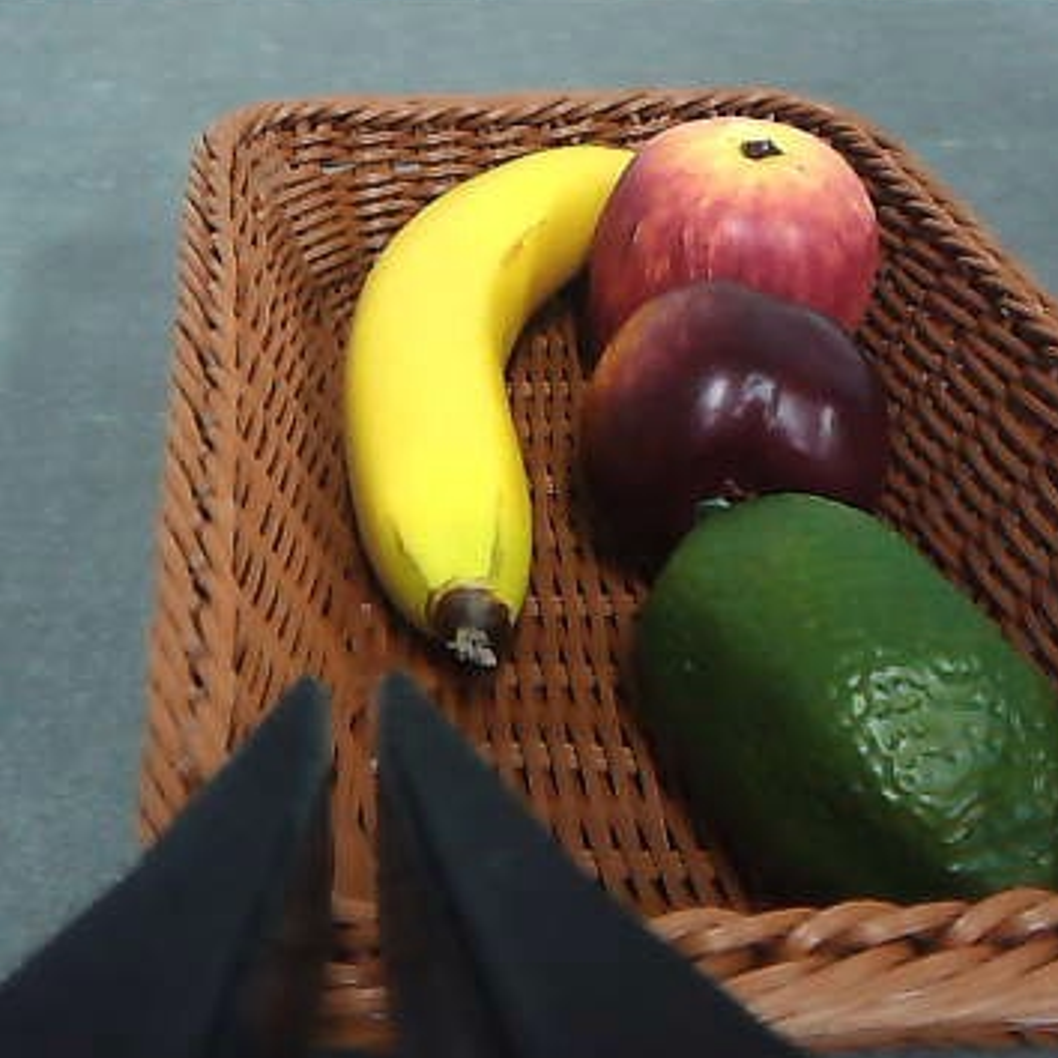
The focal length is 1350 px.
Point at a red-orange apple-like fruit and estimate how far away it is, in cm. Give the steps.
Position in the image: (736, 216)
Edge pixels: (595, 233), (876, 219)
Size in pixels = √((876 − 595)² + (233 − 219)²) = 281 px
True size ≈ 6.8 cm
Depth = focal length × true size ÷ size in pixels = 1350 × 6.8 ÷ 281 = 32.7 cm
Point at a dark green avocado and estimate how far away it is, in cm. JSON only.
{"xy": [856, 703], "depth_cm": 21.1}
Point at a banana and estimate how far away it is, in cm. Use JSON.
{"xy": [449, 393], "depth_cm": 29.9}
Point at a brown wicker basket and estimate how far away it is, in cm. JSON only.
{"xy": [246, 422], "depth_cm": 27.0}
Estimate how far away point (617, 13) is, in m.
0.690
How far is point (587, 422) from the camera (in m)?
0.298
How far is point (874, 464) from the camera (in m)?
0.285
